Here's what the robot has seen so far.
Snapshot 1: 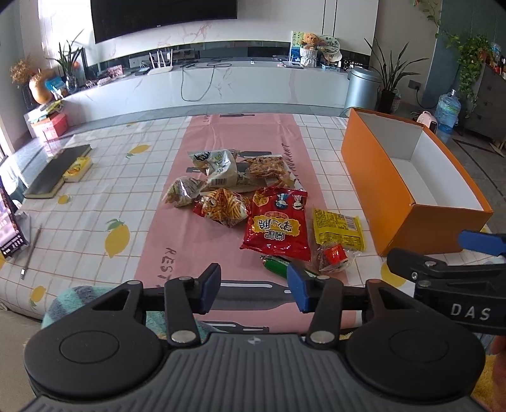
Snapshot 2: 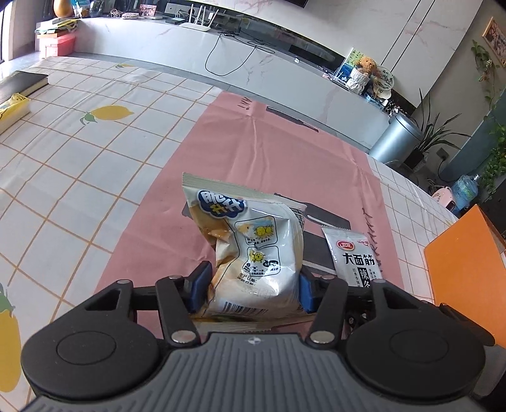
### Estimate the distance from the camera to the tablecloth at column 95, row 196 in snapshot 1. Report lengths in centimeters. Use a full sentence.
Relative to the camera, the tablecloth at column 95, row 196 in snapshot 1 sits at a depth of 40.0 cm.

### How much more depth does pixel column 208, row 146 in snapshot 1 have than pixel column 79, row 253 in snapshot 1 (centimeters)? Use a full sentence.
Measured from the camera, pixel column 208, row 146 in snapshot 1 sits behind pixel column 79, row 253 in snapshot 1 by 20.8 cm.

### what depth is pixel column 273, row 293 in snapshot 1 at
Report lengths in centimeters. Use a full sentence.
Along the camera's viewing axis, pixel column 273, row 293 in snapshot 1 is 28.3 cm out.

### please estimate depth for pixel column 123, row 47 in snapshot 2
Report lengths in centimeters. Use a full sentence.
The depth of pixel column 123, row 47 in snapshot 2 is 116.0 cm.

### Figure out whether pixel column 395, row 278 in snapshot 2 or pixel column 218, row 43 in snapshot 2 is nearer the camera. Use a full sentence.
Comparing pixel column 218, row 43 in snapshot 2 and pixel column 395, row 278 in snapshot 2, the smaller distance from the camera belongs to pixel column 395, row 278 in snapshot 2.

